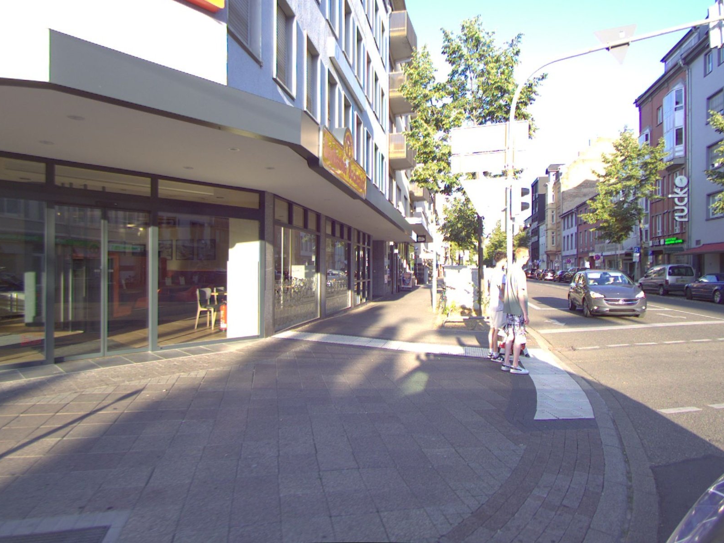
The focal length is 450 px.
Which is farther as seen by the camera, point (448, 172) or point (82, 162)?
point (448, 172)

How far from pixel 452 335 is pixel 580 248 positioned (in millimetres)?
58660

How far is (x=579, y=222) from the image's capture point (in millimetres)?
62159

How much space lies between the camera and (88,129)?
4.97m

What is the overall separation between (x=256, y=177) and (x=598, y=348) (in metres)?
7.10

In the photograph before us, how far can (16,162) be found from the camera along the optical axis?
5.74 metres

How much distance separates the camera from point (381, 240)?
2223 centimetres

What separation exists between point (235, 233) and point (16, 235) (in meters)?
3.43

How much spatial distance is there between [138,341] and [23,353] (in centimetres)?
150

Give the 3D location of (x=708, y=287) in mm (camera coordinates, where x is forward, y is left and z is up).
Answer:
(21287, -16380, -732)

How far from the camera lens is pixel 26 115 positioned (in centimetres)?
449

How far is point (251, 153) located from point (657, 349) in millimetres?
7890

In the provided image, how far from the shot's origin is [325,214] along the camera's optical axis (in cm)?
1221

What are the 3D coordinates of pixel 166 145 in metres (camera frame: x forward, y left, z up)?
(5.58, 2.43, 1.52)

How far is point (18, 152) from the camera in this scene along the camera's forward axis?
5.65m

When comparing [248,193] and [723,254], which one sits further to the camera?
[723,254]

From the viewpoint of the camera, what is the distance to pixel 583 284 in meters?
14.9

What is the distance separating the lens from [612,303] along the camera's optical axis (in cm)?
1348

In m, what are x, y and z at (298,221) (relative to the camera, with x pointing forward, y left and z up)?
(11.95, 1.68, 1.28)

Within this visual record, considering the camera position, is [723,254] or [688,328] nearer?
[688,328]

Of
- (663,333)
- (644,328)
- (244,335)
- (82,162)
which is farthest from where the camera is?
(644,328)

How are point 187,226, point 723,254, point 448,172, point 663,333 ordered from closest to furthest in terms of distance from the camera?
point 663,333, point 448,172, point 187,226, point 723,254

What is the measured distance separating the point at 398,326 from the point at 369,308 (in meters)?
4.76
